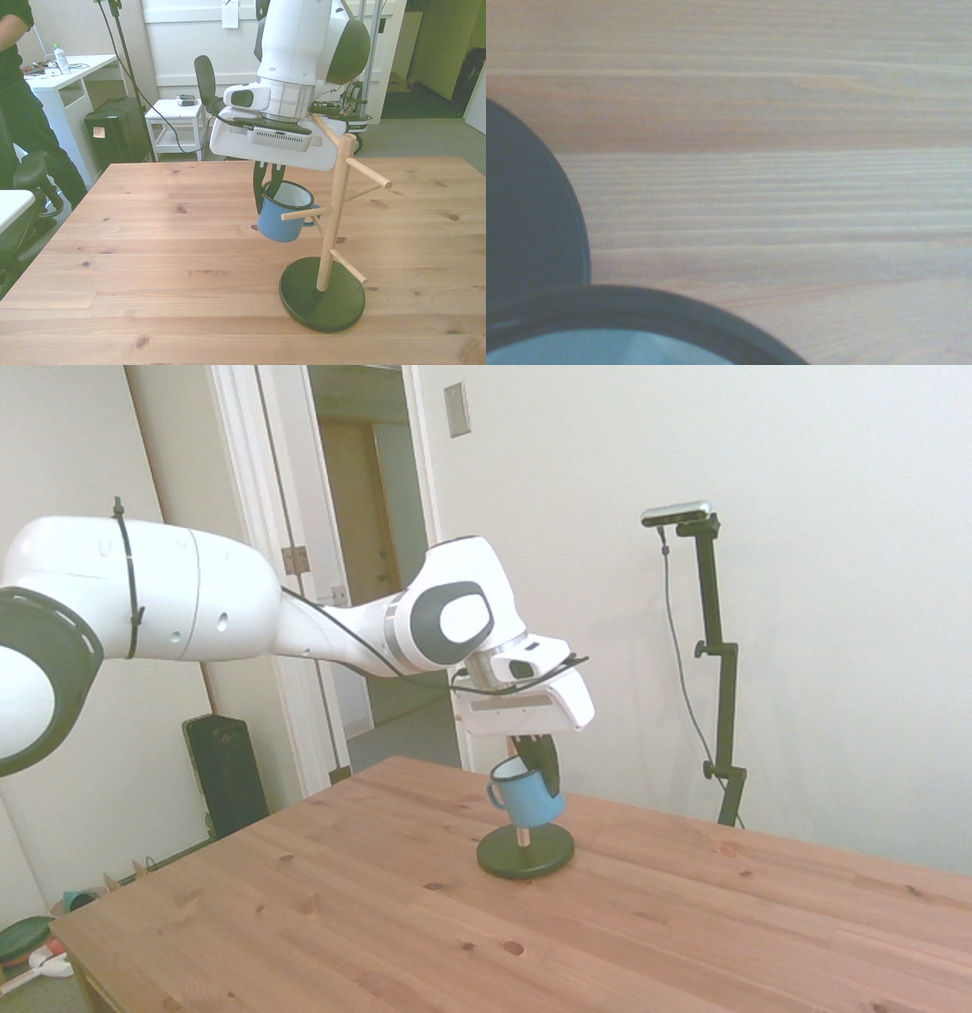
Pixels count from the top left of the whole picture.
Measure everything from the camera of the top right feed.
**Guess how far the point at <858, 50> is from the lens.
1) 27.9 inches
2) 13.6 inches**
2) 13.6 inches

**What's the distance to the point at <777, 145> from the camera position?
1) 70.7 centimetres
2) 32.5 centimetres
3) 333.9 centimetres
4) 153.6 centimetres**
2) 32.5 centimetres

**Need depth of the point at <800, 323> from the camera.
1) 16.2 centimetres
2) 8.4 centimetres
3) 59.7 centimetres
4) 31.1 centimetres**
4) 31.1 centimetres

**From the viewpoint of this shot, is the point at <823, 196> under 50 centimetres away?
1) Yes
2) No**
1) Yes

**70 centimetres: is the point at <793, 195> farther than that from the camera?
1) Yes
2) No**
2) No

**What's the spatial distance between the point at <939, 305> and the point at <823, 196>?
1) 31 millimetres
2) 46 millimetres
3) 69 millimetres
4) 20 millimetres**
3) 69 millimetres

